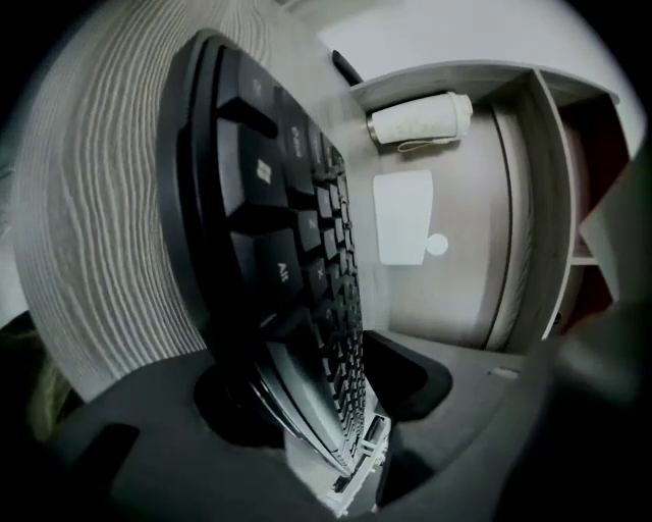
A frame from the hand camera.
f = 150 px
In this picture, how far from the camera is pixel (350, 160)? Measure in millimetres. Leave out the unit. 186
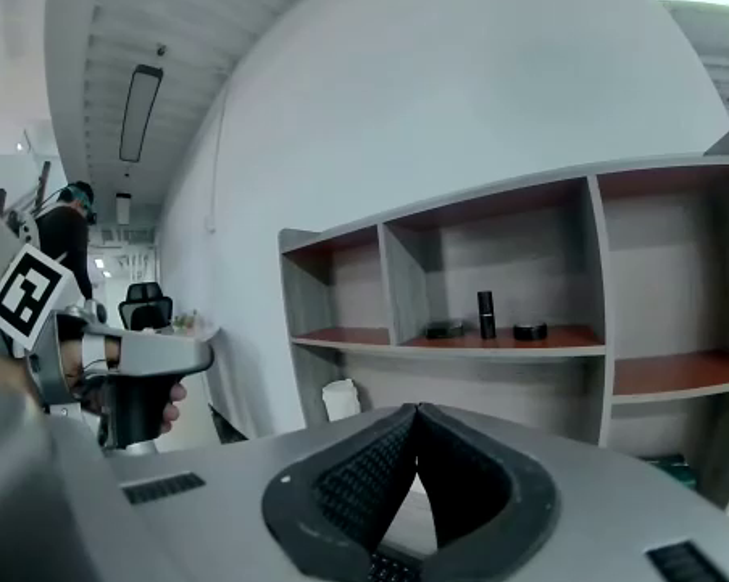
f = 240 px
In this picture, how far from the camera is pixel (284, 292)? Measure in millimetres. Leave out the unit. 595
